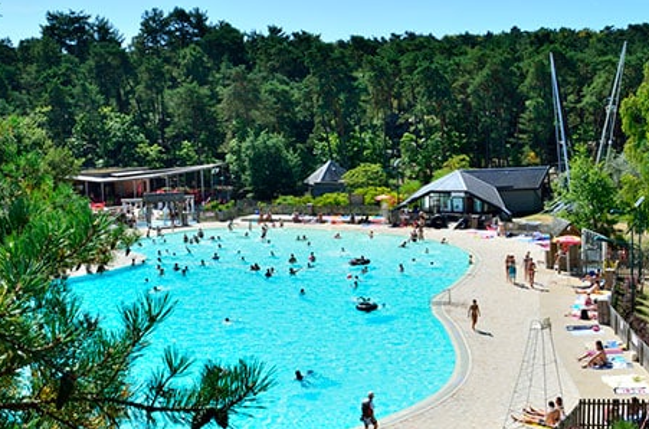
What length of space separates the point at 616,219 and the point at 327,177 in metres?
27.8

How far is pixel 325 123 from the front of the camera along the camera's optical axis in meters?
71.1

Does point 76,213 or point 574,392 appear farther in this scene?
point 574,392

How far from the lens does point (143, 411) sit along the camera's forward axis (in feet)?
13.2

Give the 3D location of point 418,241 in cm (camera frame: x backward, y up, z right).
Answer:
(-4530, -158, 556)

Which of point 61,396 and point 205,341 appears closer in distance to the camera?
point 61,396

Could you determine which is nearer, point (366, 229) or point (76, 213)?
point (76, 213)

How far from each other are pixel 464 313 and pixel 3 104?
177 ft

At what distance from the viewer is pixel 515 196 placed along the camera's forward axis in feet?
173

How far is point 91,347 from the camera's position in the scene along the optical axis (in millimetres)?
3769

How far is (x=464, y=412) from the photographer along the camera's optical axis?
17.8m

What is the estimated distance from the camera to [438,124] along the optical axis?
6841 centimetres

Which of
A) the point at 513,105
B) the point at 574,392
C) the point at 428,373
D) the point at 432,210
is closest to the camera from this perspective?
the point at 574,392

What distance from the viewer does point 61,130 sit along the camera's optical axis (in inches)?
2945

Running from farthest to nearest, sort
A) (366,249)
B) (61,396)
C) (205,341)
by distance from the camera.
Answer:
(366,249) → (205,341) → (61,396)

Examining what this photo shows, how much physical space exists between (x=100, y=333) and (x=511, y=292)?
27965 millimetres

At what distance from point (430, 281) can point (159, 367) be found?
104 ft

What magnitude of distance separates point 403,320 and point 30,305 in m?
25.4

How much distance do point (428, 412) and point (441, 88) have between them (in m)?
49.5

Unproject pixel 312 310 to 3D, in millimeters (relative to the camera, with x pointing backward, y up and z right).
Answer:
(-31017, -3898, -469)

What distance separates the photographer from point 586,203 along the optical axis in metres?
36.5

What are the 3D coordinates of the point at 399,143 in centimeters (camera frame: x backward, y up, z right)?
(-7464, 699, 734)

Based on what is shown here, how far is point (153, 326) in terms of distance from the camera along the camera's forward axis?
3851 millimetres
